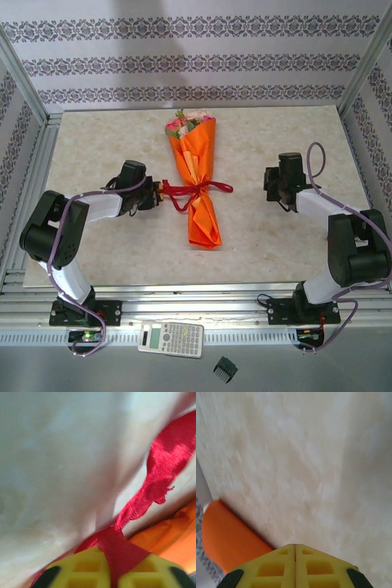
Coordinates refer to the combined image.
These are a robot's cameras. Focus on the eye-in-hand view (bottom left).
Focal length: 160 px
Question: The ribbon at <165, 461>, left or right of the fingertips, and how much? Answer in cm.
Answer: right: 2.7

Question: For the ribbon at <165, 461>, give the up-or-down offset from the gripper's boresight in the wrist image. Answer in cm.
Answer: up: 4.8

